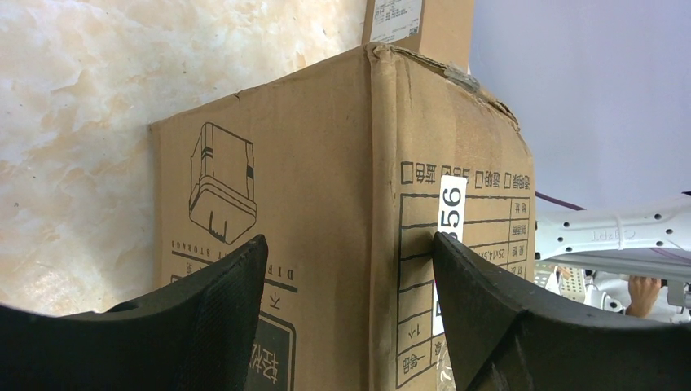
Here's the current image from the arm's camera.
In this picture, how far from the camera is the box at (349, 244)?
Answer:
132 millimetres.
Is the point at (407, 191) located more distant from the camera compared to the point at (350, 46)? Yes or no?
Answer:
No.
Tell which is farther away: the point at (443, 107) or the point at (533, 37).
Answer:
The point at (533, 37).
What is the depth value of the point at (93, 138)?
Answer:
258 millimetres.
How far away from the viewer does the point at (165, 202) sit?
Answer:
259 millimetres.
